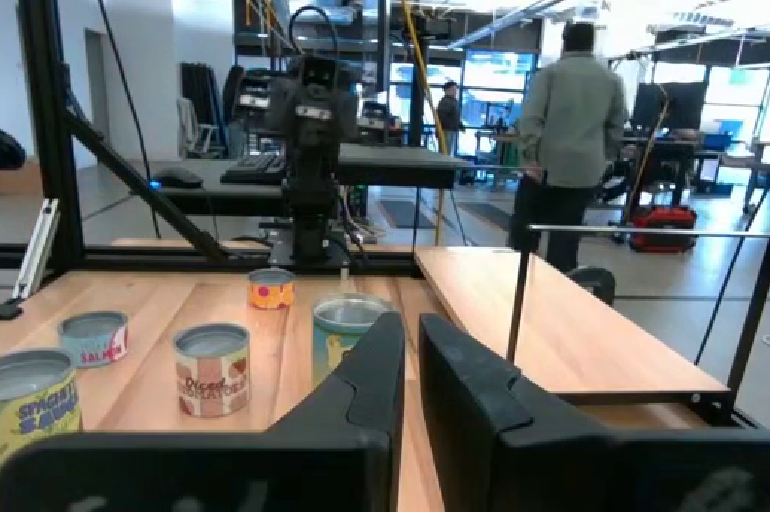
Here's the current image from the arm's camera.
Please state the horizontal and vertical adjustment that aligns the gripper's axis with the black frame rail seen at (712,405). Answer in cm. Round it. The sideways and vertical offset from the gripper's axis to the black frame rail seen at (712,405) is 28 cm right and 21 cm down.
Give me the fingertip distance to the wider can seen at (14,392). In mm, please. The fingertips are 308 mm from the wider can seen at (14,392).
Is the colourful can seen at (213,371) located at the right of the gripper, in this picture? No
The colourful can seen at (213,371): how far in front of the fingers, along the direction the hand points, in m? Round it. 0.24 m or so.
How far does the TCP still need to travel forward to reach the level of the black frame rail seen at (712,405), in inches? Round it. About 9 in along the axis.
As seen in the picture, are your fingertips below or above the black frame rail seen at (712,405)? The fingertips appear above the black frame rail seen at (712,405) in the picture.
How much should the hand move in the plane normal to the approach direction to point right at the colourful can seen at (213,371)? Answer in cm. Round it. To line the gripper up with the colourful can seen at (213,371) in its own frame, it should move 14 cm left and 18 cm down.
